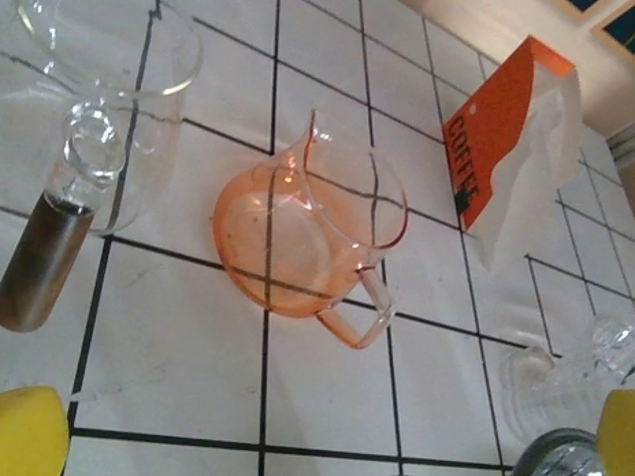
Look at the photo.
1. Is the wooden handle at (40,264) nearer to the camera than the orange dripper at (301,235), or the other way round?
the wooden handle
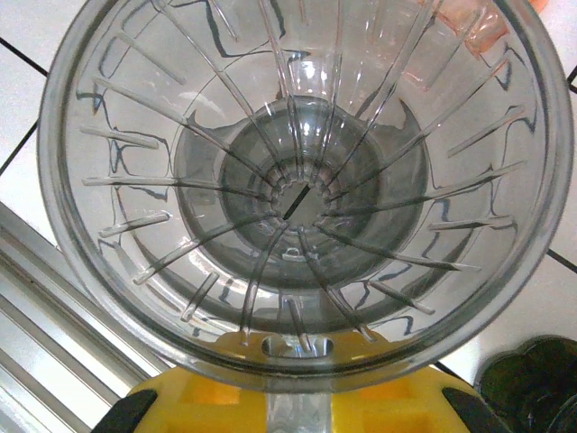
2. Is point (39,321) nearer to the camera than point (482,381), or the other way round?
point (482,381)
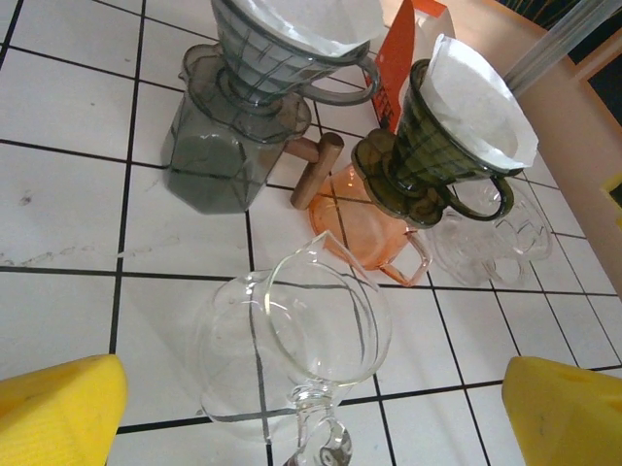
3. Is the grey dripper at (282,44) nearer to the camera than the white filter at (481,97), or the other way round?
the grey dripper
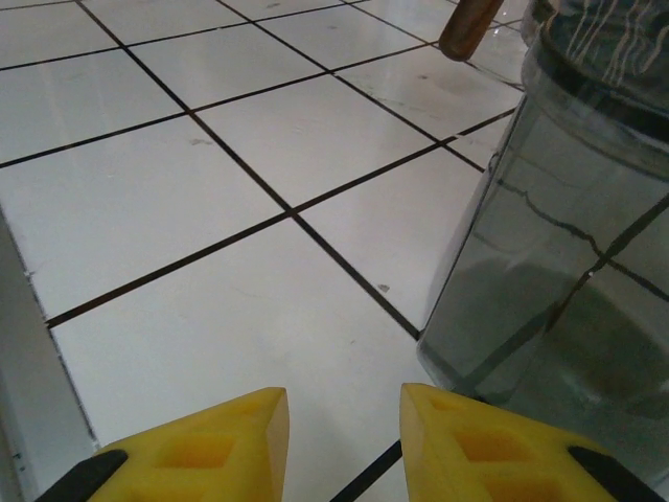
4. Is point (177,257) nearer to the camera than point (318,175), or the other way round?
point (177,257)
